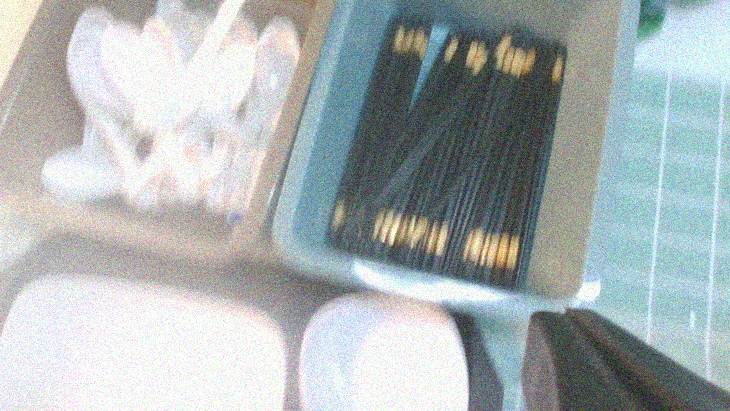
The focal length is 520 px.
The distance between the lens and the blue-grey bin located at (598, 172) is 36.0 cm.
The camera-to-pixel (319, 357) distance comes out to 39.8 cm.
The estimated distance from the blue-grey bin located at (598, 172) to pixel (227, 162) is 27.2 cm.
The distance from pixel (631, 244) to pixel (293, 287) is 28.4 cm.
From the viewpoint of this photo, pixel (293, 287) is 42.8 cm away.
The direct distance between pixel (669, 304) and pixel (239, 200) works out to 35.5 cm.
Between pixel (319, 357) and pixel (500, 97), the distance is 26.5 cm.
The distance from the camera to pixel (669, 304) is 42.3 cm.
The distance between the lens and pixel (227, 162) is 39.9 cm.
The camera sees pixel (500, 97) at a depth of 44.9 cm.
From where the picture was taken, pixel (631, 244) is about 43.5 cm away.
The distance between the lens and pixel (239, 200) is 39.6 cm.
